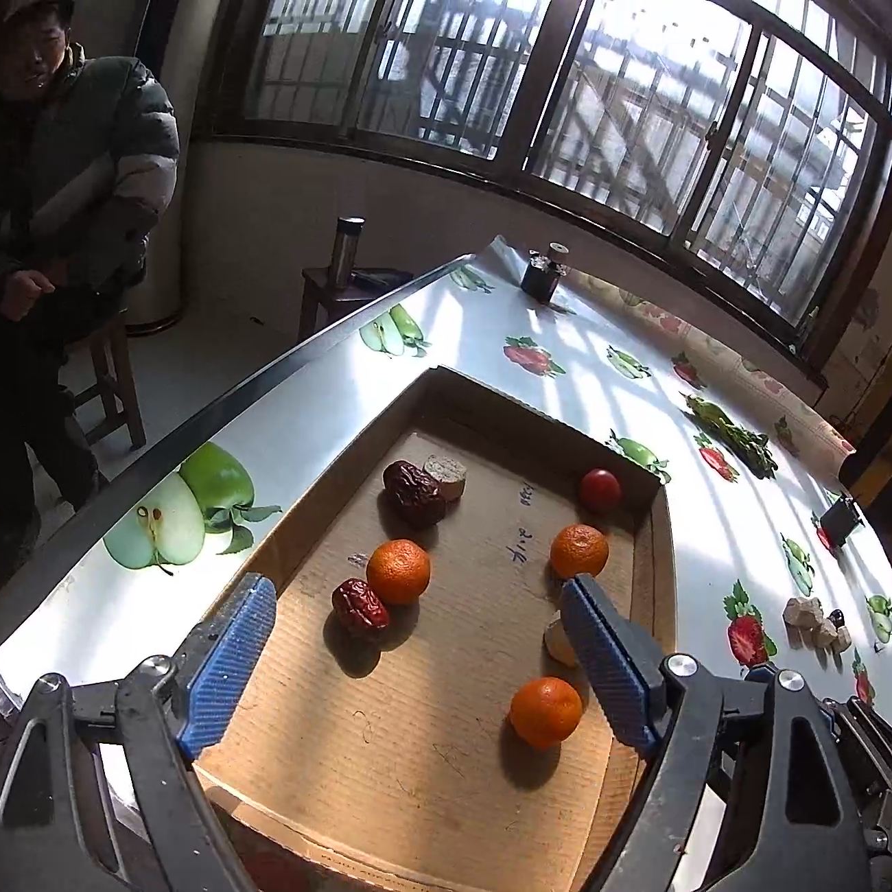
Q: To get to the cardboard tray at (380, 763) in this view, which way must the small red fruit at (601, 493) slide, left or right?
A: left
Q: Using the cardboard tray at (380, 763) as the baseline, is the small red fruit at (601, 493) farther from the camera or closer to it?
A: farther
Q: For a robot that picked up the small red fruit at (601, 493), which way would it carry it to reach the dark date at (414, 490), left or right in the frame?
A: left
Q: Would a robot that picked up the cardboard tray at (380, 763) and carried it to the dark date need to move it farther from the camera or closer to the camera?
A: farther
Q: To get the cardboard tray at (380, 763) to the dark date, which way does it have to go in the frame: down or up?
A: up
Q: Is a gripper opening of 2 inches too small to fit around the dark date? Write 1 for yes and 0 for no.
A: 0
